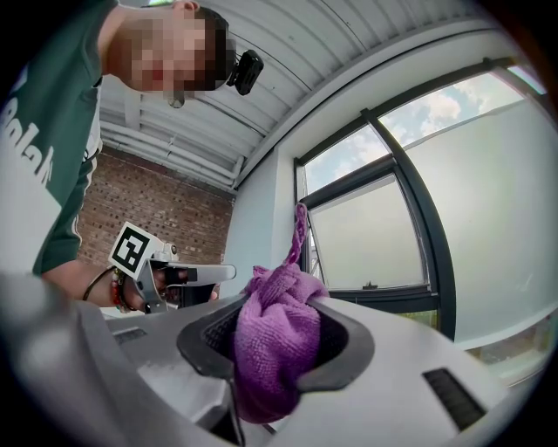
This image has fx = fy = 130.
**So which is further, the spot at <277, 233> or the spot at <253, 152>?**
the spot at <253, 152>

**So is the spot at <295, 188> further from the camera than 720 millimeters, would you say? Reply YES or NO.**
YES

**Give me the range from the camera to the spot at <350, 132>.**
1003 millimeters

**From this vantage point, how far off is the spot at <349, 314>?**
60 millimeters

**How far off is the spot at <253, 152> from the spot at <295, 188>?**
904 millimeters

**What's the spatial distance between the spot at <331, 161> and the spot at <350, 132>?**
349 millimeters

